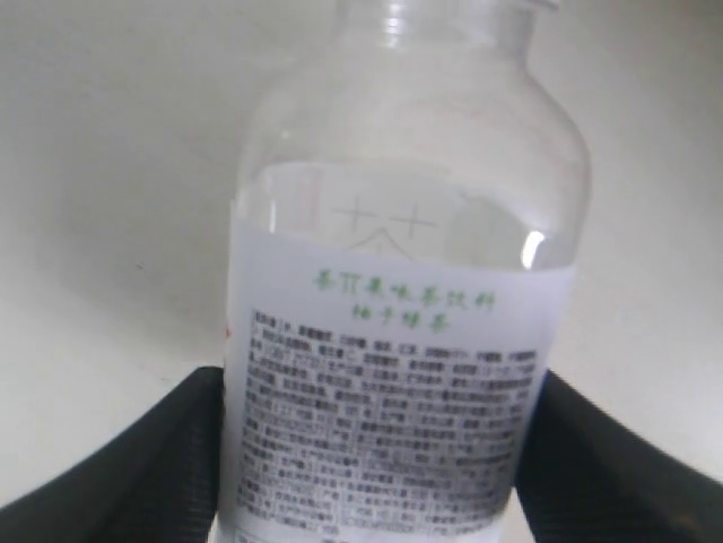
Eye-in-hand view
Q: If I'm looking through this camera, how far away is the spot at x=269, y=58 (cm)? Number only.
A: 17.3
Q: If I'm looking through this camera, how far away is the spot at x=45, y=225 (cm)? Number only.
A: 20.2
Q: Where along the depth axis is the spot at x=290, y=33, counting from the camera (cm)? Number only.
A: 16.9
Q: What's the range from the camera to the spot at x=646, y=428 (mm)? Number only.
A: 209
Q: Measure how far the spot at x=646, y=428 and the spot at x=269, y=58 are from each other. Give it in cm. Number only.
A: 18.8
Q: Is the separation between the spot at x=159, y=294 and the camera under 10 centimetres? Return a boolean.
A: False
